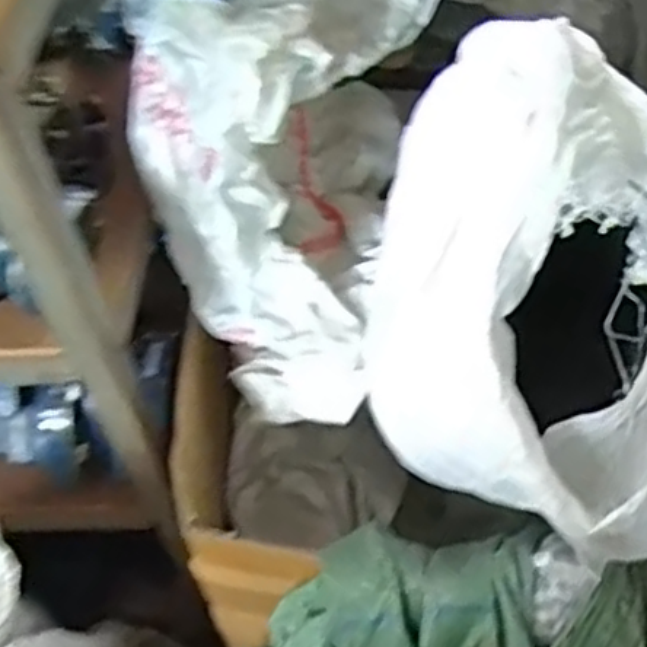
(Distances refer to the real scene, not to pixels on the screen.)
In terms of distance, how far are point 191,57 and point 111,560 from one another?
25.27 inches

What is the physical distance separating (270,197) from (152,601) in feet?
2.105

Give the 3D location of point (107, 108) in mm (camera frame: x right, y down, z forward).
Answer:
(-229, -229, 998)

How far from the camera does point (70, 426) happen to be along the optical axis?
1.059m

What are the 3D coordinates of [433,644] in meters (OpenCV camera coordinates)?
(0.093, 0.272, 0.779)

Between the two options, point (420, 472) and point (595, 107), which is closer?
point (595, 107)

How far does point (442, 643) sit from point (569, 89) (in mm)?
470

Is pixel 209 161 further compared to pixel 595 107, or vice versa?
pixel 209 161

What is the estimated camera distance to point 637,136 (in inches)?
25.05

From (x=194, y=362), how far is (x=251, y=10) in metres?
0.357

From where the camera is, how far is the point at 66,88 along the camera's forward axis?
3.497ft

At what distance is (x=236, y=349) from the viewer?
103.4 centimetres

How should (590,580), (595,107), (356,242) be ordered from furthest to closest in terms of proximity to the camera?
1. (356,242)
2. (590,580)
3. (595,107)

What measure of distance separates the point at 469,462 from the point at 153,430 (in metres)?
0.435

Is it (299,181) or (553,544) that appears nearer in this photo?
(553,544)

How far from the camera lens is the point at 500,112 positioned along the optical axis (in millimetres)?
626

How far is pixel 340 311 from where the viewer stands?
989 millimetres

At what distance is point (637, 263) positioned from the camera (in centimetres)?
68.6

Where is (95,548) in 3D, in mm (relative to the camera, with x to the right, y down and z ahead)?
(-274, 272, 1136)

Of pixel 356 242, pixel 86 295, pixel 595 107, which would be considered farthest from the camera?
pixel 356 242

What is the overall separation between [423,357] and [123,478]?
1.407ft

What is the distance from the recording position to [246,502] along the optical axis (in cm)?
107.3

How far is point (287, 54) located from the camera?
2.692 ft
